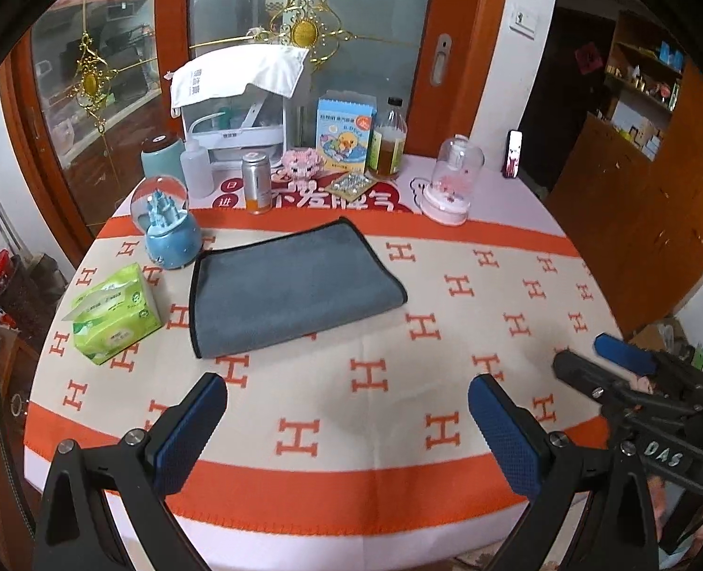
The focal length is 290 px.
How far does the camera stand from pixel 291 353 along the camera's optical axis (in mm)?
356

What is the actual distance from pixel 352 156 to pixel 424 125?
0.278 m

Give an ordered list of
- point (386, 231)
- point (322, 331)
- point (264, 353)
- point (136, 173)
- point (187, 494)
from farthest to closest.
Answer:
point (136, 173) → point (386, 231) → point (322, 331) → point (264, 353) → point (187, 494)

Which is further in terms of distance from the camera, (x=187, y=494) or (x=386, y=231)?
(x=386, y=231)

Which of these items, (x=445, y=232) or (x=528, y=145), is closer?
(x=445, y=232)

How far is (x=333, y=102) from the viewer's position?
0.531m

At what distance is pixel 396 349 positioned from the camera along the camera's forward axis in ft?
1.236

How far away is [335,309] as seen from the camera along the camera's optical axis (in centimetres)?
38.1

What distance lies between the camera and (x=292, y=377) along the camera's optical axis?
33.6 centimetres

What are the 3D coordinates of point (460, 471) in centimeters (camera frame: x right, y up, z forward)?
(13.3, -22.1, 27.6)

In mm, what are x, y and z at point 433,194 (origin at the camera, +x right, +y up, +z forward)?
(165, 183, 548)

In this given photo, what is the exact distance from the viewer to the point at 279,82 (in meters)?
0.455

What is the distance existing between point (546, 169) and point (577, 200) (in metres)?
0.963

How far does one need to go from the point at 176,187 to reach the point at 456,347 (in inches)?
18.79

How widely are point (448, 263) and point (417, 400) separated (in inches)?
10.14

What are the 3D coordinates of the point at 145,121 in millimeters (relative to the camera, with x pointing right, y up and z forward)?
(-1232, 1006, 1199)

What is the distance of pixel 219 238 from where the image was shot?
1.552ft

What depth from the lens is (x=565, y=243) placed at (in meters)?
0.607

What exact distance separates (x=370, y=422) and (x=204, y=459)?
0.659 ft

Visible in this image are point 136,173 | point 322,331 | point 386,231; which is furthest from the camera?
point 136,173

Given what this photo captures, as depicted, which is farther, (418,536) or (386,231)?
(386,231)

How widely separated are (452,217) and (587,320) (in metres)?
0.366

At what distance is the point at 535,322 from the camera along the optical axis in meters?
0.432
